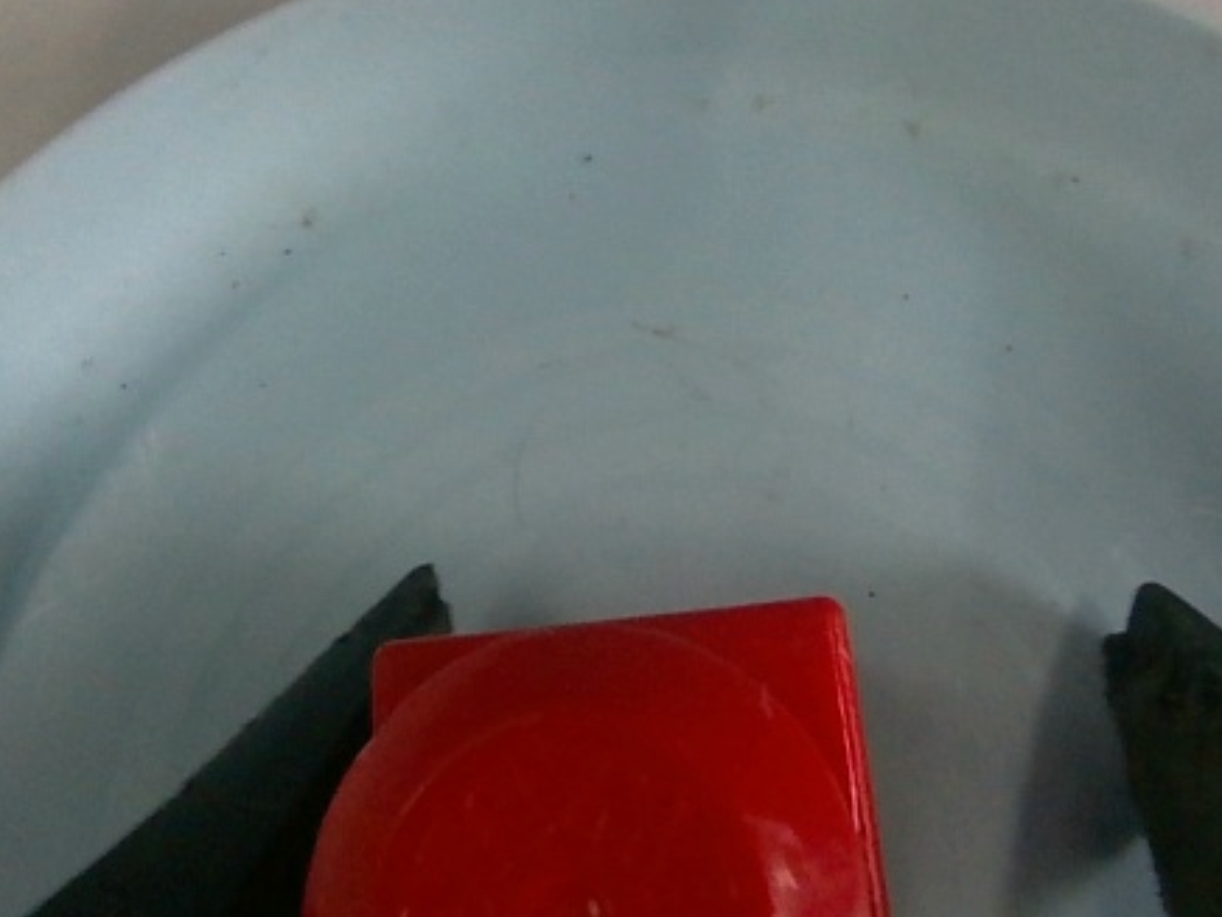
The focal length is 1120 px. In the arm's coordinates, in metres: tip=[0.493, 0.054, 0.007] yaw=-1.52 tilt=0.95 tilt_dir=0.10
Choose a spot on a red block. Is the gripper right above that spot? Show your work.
Red block: at (601, 825)
Where the gripper would land: (779, 617)
Offset right in the image ≈ -0.010 m
Offset up in the image ≈ -0.020 m
Image right, in the arm's axes = (cos(yaw), sin(yaw)) = (cos(-1.52), sin(-1.52)) = (0.051, -0.999)
Image up, in the arm's axes = (-sin(yaw), cos(yaw)) = (0.999, 0.051)
Move = offset right × image right + offset up × image up = -0.010 × (0.051, -0.999) + (-0.020) × (0.999, 0.051) = (-0.020, 0.009) m
Target = tip + move = (0.493, 0.054) + (-0.020, 0.009) = (0.473, 0.063) m
Distance to move = √((-0.020)² + 0.009²) = 0.022 m
Lined up (within 0.02 m)? 0.022 ≥ 0.02, so no
